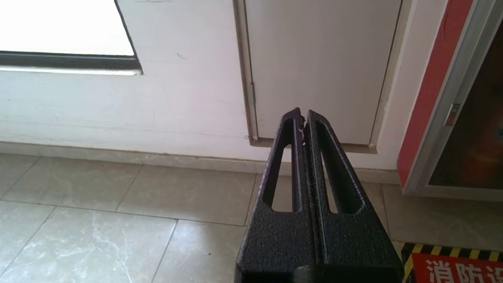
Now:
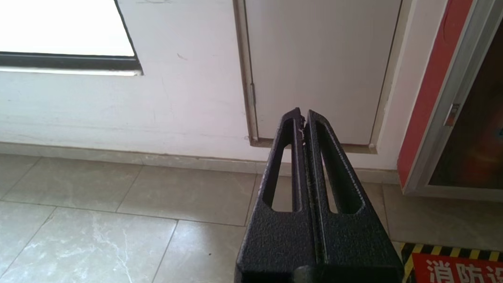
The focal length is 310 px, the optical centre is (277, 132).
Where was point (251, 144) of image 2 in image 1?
[251, 143]
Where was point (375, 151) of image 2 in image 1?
[375, 151]
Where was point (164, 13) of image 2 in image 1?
[164, 13]
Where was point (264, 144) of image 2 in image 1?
[264, 144]
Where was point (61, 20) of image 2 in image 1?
[61, 19]
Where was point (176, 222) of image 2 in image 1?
[175, 222]
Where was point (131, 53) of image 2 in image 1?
[131, 52]
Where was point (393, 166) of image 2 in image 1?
[393, 166]
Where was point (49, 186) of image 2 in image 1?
[49, 185]
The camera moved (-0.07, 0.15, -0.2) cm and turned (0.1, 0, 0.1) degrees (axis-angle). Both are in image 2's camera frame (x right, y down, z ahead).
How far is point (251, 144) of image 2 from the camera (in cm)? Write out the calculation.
Same point in image 1: (251, 143)
Lens distortion: small
With the camera's turn undone = (251, 143) rotated by (-0.1, 0, -0.1) degrees = (251, 144)
Parallax in x = 251 − 251 = 0 px, too small to triangulate
Depth by eye ≈ 142.8 cm
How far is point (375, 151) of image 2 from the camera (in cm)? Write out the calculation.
Same point in image 1: (375, 151)
Lens distortion: small
With the camera's turn undone = (375, 151) rotated by (-0.1, 0, -0.1) degrees = (375, 151)
Parallax in x = 375 − 375 = 0 px, too small to triangulate
Depth by eye ≈ 137.0 cm
